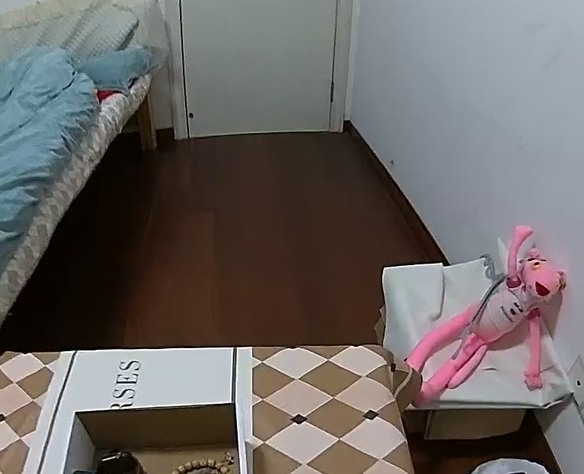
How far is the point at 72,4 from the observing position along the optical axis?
188.8 centimetres

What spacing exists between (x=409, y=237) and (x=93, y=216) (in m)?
1.263

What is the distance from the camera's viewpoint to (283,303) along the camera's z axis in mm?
1350

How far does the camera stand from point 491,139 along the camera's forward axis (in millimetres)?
1108

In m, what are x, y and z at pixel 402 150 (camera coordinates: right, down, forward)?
(0.434, -0.356, 1.796)

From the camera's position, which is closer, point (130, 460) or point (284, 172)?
point (130, 460)

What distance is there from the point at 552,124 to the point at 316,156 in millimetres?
1531

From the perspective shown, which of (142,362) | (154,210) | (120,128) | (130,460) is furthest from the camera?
(154,210)

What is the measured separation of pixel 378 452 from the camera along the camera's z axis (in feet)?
1.498

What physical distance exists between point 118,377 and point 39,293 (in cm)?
103.8

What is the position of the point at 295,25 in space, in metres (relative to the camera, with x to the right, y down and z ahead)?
(0.016, -1.123, 2.254)

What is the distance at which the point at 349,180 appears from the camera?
6.838 feet

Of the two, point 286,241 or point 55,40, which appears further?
point 55,40

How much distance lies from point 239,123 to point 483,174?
1.642 m

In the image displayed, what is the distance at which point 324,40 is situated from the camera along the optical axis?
231.3cm

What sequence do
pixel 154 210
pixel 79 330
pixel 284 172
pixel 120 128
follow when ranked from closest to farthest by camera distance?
pixel 79 330 → pixel 120 128 → pixel 154 210 → pixel 284 172

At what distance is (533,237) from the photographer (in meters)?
0.944

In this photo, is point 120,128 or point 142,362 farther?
point 120,128

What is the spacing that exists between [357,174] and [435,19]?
3.011 ft

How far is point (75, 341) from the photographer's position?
1195mm

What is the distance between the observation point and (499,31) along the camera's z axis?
100.5 cm

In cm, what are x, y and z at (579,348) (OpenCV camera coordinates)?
(57.3, 19.1, 77.1)

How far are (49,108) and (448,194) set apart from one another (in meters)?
1.245
